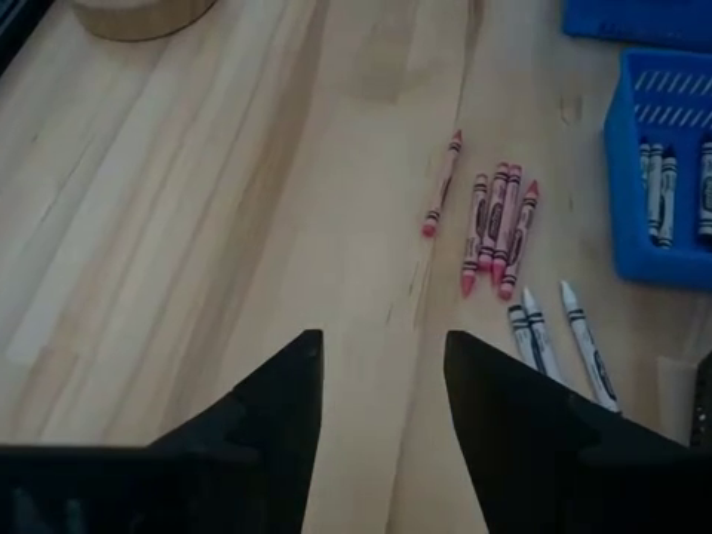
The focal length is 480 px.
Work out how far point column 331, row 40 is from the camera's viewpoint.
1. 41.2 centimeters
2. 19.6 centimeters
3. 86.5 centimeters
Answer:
1.
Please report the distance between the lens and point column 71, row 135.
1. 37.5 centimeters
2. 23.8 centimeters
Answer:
1.
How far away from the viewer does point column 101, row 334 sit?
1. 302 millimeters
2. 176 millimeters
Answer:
1.
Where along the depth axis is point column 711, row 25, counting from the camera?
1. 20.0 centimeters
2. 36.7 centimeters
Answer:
2.
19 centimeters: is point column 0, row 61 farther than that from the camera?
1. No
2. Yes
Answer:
2.
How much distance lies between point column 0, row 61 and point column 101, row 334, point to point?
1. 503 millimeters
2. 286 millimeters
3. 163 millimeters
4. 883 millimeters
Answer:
2.
